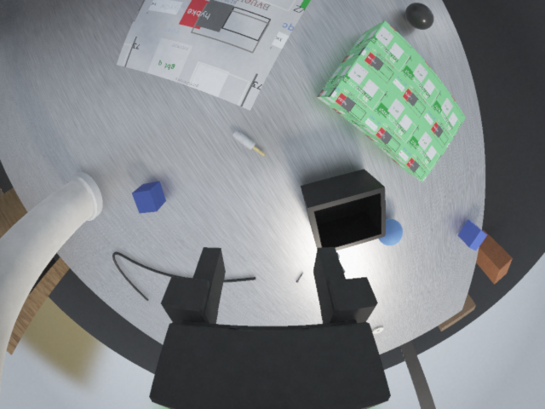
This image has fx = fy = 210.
Q1. Along the viewing direction, how far away is the spot at pixel 431,259? [inches] Return JSON.
A1. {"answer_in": 14.3}

Q2. Estimate depth: the bin at pixel 346,216. [inches] Return JSON.
A2. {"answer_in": 12.0}

Q3. From where the camera is, is the plug at pixel 246,141 the more distant one compared to the box at pixel 394,100? Return JSON.
A3. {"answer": true}

Q4. What's the straight distance from the ball at pixel 392,233 over to the plug at pixel 246,141? [inches] Return JSON.
A4. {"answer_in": 9.4}

Q5. how far the bin at pixel 346,216 from the cube at pixel 149,197
[inches] Return JSON.
A5. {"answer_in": 11.1}

